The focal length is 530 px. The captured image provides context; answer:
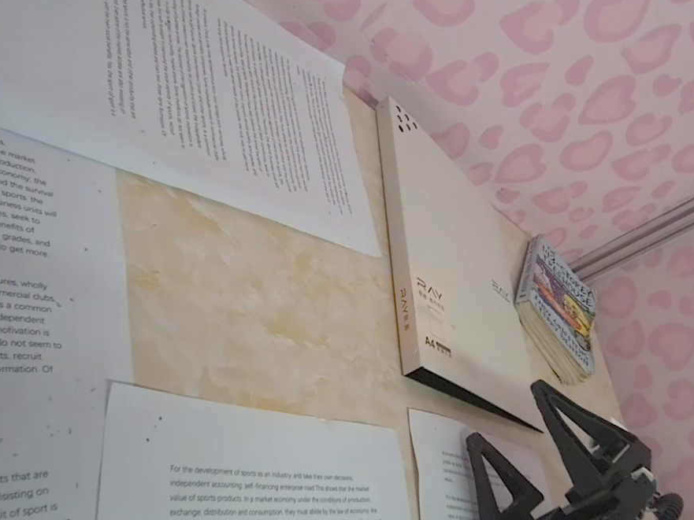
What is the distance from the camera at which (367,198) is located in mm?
502

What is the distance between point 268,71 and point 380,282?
7.64 inches

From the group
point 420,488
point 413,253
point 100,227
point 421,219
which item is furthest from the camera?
point 421,219

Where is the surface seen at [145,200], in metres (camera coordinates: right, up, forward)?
(-0.116, 0.030, 0.322)

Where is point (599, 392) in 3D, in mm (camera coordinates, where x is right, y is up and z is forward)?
(371, -184, 734)

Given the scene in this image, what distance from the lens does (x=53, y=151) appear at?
29.5cm

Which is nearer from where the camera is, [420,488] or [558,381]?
[420,488]

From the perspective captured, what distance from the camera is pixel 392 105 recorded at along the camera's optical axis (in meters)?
0.583

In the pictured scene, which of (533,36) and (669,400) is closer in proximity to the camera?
(533,36)

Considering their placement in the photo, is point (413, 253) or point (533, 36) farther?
point (533, 36)

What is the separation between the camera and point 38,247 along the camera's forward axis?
26.5 centimetres

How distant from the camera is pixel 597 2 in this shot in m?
0.562

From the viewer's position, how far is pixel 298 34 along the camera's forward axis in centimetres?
55.1

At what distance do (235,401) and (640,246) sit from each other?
804 mm

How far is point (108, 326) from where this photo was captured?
0.269 meters

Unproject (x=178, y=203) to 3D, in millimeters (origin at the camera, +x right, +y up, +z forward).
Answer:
(-102, 31, 338)

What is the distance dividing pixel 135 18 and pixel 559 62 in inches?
17.92

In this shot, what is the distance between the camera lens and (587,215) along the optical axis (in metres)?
0.834

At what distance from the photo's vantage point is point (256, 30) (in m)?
0.490

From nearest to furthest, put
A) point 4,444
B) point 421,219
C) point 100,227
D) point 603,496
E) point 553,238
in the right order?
1. point 4,444
2. point 100,227
3. point 603,496
4. point 421,219
5. point 553,238

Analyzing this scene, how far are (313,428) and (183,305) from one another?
106mm

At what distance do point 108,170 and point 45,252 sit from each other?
2.58 inches

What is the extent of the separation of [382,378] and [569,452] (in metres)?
0.142
